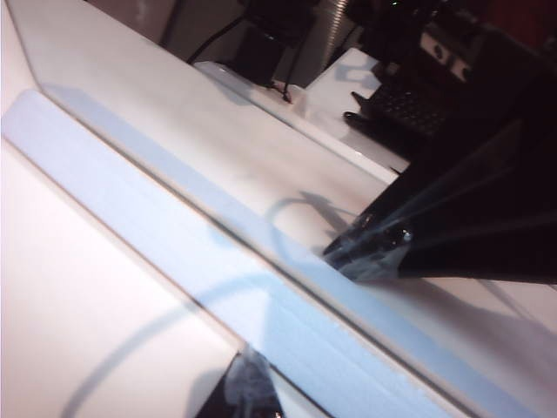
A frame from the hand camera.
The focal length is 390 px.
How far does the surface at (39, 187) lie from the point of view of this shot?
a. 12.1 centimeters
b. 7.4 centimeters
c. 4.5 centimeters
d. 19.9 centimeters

a

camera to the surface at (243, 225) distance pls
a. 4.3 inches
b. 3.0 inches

a

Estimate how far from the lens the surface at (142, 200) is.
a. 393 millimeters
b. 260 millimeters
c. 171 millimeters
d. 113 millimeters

d

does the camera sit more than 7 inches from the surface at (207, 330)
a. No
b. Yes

a

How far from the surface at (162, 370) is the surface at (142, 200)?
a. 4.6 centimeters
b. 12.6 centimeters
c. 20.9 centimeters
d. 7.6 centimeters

a

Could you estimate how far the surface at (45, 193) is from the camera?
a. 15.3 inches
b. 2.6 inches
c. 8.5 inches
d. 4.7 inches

d

